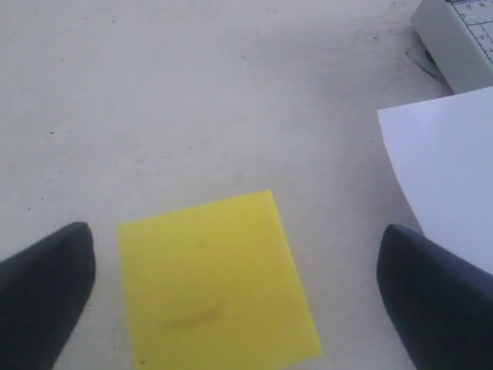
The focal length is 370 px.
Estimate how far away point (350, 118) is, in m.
0.238
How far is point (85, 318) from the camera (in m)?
0.180
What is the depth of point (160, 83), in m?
0.242
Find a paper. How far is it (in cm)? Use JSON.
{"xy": [214, 296], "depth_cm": 13.0}
